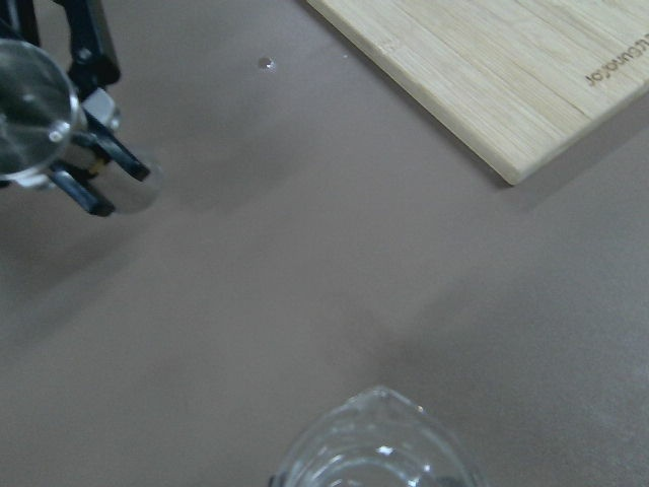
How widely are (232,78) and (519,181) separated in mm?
243

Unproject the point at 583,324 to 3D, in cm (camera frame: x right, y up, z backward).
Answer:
(14.6, -4.6, -26.5)

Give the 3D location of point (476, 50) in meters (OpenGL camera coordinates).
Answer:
(0.110, 0.141, -0.344)

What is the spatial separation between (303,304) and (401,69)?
19.2 cm

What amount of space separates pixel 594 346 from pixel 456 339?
0.243 ft

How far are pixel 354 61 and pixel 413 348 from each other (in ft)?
0.78

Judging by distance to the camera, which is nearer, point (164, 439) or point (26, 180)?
point (26, 180)

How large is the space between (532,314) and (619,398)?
0.06 metres

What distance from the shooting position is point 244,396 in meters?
0.28

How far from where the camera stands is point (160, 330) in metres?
0.30

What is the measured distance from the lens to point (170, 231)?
0.33 metres

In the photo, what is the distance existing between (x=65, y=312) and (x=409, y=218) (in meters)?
0.24

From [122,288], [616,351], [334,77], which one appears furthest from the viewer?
[334,77]

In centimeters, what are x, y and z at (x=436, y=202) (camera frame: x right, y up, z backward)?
(7.4, 2.6, -31.3)

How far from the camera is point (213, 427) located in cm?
27.1

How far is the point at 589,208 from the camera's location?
294 mm

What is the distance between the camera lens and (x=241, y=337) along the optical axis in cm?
29.2

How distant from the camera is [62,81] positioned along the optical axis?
0.16 metres

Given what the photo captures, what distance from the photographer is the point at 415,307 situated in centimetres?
28.4

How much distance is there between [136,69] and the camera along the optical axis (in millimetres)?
417

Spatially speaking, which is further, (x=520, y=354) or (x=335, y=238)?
(x=335, y=238)

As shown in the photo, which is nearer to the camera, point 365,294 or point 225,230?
point 365,294

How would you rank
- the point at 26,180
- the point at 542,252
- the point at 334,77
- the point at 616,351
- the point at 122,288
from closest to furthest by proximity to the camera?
the point at 26,180 < the point at 616,351 < the point at 542,252 < the point at 122,288 < the point at 334,77
